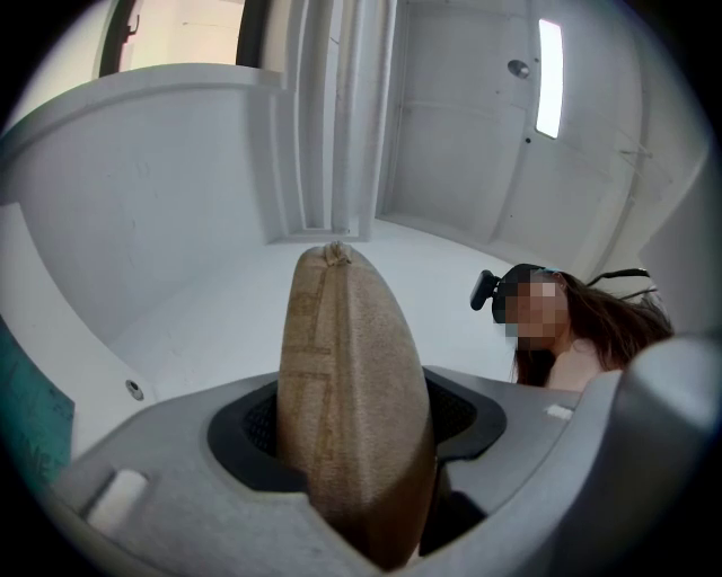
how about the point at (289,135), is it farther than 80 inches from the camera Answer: No
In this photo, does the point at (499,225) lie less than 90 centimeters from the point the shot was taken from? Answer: No
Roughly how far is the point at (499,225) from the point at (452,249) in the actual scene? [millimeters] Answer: 1098 millimeters
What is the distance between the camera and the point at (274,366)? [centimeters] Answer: 43.0 centimeters
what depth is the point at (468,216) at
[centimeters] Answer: 180.0 centimeters
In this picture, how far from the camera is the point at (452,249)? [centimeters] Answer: 122.0 centimeters
